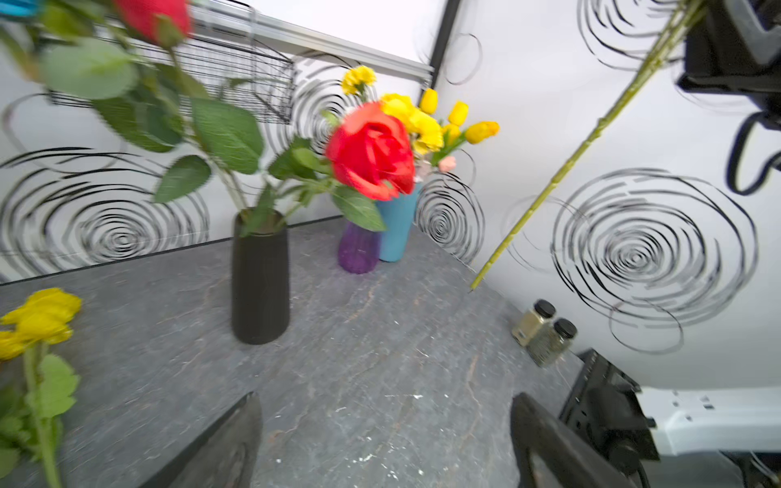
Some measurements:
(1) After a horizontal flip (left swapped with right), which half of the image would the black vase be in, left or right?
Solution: right
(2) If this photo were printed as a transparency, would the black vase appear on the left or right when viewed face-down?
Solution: right
